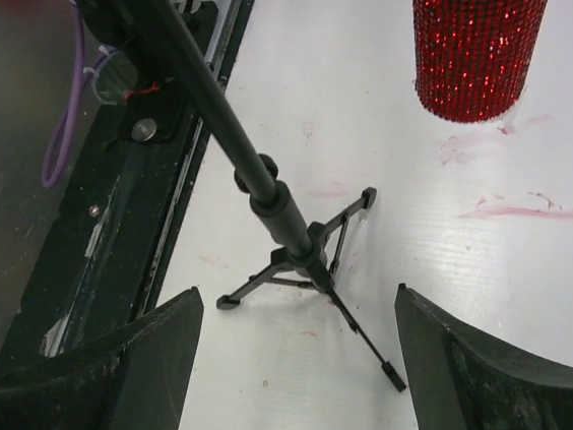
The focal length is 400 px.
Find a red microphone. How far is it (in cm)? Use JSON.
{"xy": [475, 45], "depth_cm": 11.7}
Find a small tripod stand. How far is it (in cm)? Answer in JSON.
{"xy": [154, 19], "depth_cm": 9.5}
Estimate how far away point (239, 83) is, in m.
0.432
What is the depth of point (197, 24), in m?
0.472
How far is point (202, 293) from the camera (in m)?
0.353
